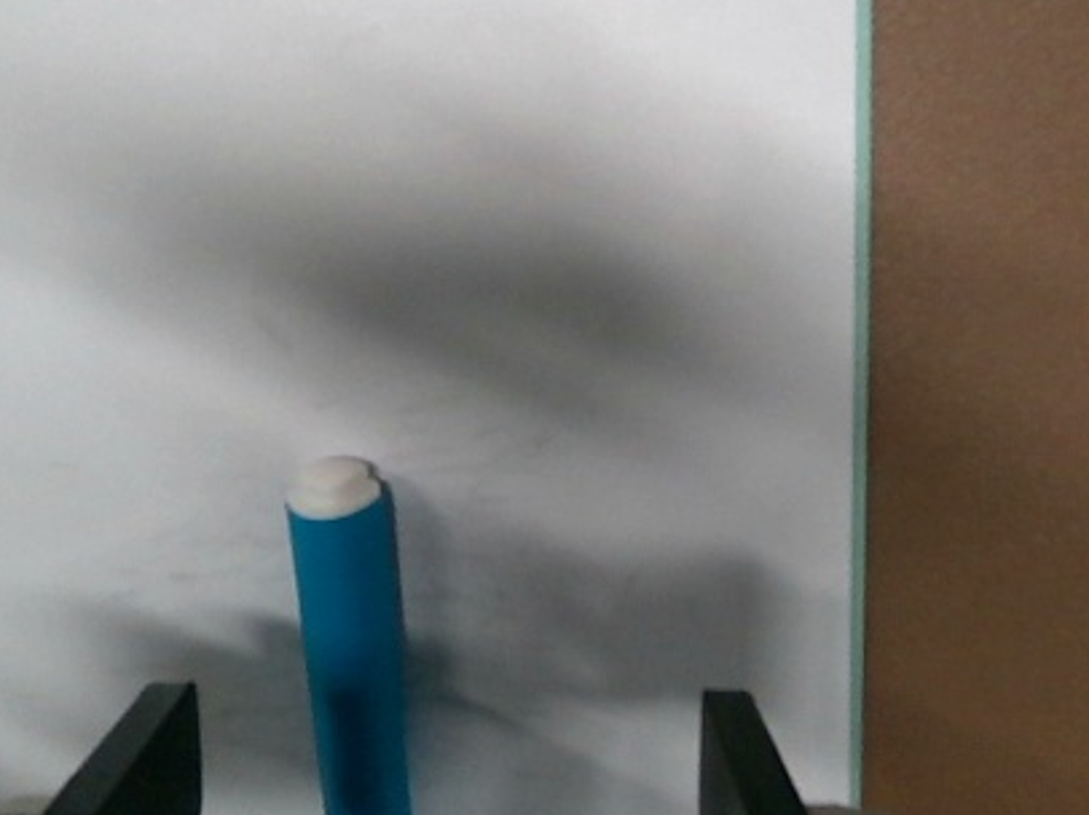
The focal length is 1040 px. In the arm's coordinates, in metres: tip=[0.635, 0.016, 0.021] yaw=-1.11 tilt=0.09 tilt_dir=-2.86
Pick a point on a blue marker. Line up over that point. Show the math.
Blue marker: at (339, 502)
Spot straight below the gripper: (467, 661)
Offset right in the image ≈ -0.020 m
Offset up in the image ≈ 0.034 m
Image right, in the arm's axes = (cos(yaw), sin(yaw)) = (cos(-1.11), sin(-1.11)) = (0.445, -0.896)
Image up, in the arm's axes = (-sin(yaw), cos(yaw)) = (0.896, 0.445)
Move = offset right * image right + offset up * image up = -0.020 * (0.445, -0.896) + 0.034 * (0.896, 0.445) = (0.022, 0.033) m
New position = tip + move = (0.635, 0.016) + (0.022, 0.033) = (0.657, 0.049) m
Distance to move = sqrt(0.022^2 + 0.033^2) = 0.040 m
Already lined up (within 0.02 m)? 0.040 >= 0.02, so no
